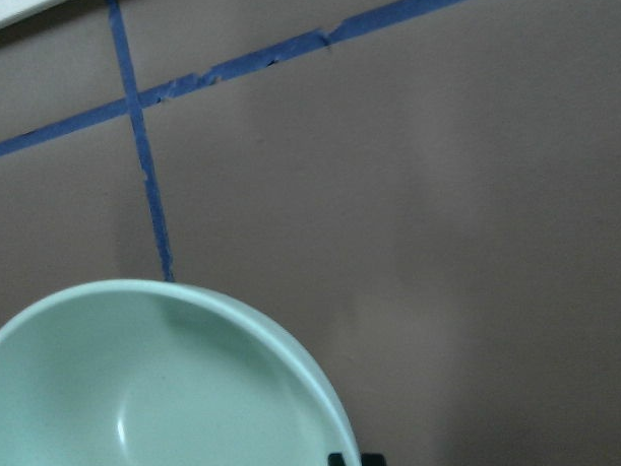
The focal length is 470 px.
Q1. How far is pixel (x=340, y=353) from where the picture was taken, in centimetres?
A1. Around 25.2 cm

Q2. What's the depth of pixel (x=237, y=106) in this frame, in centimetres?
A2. Around 25.9 cm

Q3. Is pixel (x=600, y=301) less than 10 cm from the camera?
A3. No

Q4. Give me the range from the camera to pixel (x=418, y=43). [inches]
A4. Around 8.6 in

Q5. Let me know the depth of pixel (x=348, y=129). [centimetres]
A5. Around 23.6 cm

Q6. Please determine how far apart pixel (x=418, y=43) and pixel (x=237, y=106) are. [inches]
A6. Around 4.0 in

